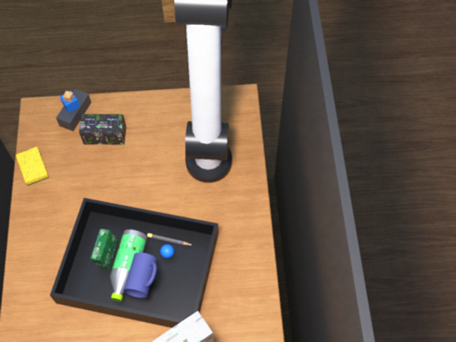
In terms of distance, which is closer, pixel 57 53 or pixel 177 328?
pixel 177 328

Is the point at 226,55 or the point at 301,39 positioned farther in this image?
the point at 226,55

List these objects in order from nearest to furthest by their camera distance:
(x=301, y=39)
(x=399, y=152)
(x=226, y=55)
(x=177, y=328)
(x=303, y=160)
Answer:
(x=177, y=328) < (x=301, y=39) < (x=303, y=160) < (x=399, y=152) < (x=226, y=55)

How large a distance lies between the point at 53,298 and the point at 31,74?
1.578 meters

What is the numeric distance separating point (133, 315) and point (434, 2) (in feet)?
7.566

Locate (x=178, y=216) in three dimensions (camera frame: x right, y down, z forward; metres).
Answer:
(-0.142, 0.131, 1.927)

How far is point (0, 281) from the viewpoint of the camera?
234.8 centimetres

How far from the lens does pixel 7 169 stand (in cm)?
251.1

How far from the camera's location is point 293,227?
2.265 m

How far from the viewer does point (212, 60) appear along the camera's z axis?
5.521 feet

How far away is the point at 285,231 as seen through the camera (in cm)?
253.3

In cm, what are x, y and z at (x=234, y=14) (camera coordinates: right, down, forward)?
(3.0, -76.3, 328.8)

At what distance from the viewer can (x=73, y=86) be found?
3096 mm

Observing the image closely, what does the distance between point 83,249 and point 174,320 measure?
37.0 cm

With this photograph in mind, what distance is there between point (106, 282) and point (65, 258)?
0.448 ft

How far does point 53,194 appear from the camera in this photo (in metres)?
2.048

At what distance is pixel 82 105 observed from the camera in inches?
84.51
